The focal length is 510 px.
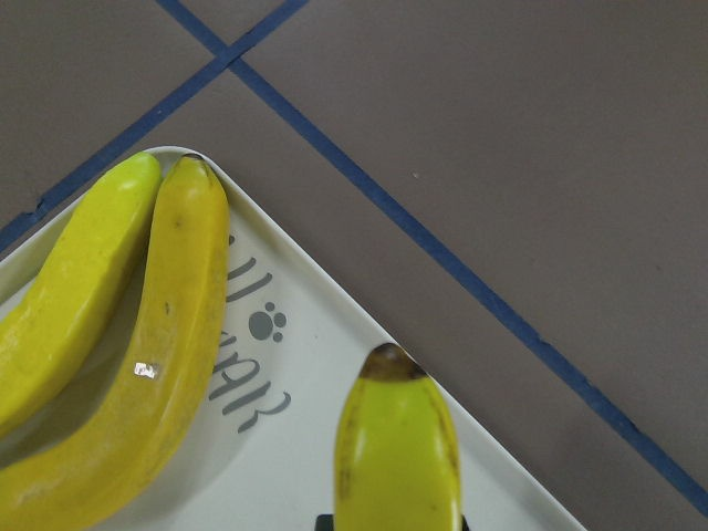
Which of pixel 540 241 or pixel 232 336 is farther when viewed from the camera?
pixel 540 241

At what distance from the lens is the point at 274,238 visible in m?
0.271

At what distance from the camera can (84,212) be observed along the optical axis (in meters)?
0.237

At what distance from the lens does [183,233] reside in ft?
0.771

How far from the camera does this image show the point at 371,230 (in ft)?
0.915

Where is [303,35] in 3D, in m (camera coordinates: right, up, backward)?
(-0.030, 0.138, -0.306)

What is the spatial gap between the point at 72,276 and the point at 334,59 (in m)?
0.186

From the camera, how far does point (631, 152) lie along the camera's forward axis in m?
0.300

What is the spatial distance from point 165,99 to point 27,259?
0.370ft

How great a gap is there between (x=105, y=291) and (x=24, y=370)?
1.80 inches

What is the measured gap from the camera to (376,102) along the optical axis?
0.977 feet

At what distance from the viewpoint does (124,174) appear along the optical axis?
0.245 m

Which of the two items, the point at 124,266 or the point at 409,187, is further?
the point at 409,187

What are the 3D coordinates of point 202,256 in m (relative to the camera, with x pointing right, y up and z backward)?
(-0.069, 0.006, -0.234)

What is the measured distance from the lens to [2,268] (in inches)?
9.92

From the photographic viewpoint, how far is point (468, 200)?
28.6cm

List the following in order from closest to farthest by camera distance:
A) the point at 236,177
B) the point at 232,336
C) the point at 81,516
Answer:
the point at 81,516
the point at 232,336
the point at 236,177

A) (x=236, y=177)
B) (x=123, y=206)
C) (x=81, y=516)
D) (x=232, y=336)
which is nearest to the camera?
(x=81, y=516)

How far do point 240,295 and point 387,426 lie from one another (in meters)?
0.155

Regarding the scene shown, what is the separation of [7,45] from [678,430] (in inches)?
16.67

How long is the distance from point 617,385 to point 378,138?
184 millimetres

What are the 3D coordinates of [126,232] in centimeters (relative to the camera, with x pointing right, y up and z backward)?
(-10.6, 1.7, -23.9)
